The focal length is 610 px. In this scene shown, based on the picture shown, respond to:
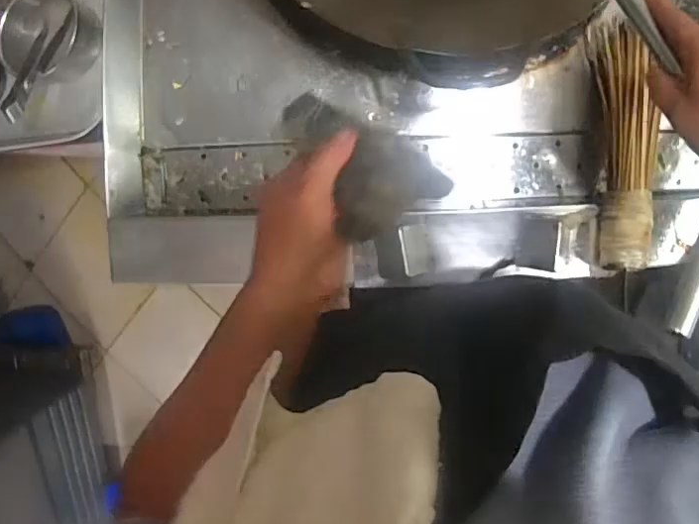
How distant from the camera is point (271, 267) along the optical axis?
0.422m

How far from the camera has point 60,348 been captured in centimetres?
141.3

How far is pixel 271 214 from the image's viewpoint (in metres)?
0.430

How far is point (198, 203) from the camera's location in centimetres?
68.5

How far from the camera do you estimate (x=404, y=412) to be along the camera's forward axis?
0.890 ft

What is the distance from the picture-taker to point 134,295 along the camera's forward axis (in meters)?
1.462

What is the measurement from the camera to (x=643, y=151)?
1.863ft

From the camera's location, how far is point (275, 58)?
0.644 m
